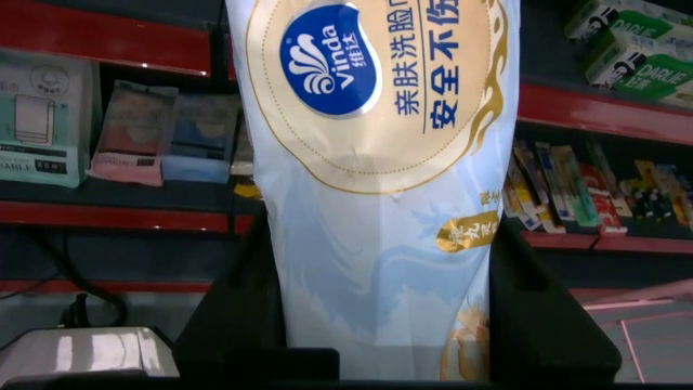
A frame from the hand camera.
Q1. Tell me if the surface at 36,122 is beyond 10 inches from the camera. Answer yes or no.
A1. Yes

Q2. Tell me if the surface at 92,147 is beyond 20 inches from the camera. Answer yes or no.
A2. Yes

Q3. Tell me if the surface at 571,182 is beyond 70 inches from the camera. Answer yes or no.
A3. No

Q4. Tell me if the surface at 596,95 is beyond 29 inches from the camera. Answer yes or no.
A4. No

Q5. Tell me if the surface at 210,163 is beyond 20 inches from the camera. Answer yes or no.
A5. Yes

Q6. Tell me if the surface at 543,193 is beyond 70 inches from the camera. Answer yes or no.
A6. No

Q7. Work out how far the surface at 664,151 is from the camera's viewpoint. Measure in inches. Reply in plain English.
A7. About 40.5 inches from the camera.

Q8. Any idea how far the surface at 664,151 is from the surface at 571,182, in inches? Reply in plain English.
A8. 15.6 inches or so.

